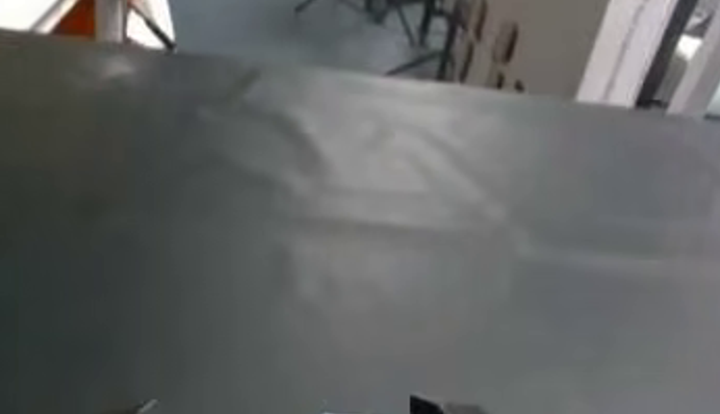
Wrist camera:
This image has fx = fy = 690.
Is the surface at 567,75 or is the surface at 223,73 the farther one from the camera?
the surface at 567,75
Is the surface at 344,302 or is the surface at 30,69 the farther one from the camera?
the surface at 30,69
Is the surface at 263,250 or is the surface at 531,154 the farther one from the camera?
the surface at 531,154
Let me know the depth of the surface at 23,44.
45.8 centimetres
